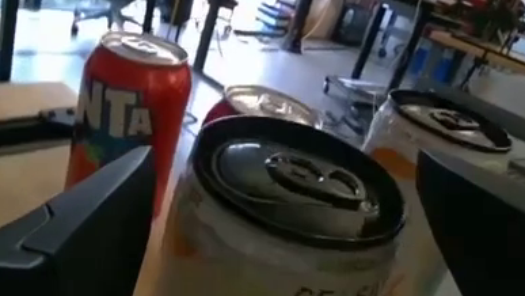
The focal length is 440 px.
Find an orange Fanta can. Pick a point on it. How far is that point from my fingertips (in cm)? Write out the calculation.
Where the fingertips would meet: at (298, 167), depth ≈ 10.9 cm
Orange Fanta can: at (128, 110), depth ≈ 24.9 cm
Ahead = object depth − fingertip depth = 24.9 − 10.9 = 14.0 cm
Right of the fingertips ≈ -8.3 cm
Down from the fingertips ≈ -0.8 cm
Straight-line distance = √(ahead² + right² + down²) = √(14.0² + (-8.3)² + (-0.8)²) = 16.3 cm
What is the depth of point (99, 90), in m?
0.248
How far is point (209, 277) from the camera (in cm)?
9.6
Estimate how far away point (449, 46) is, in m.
2.753
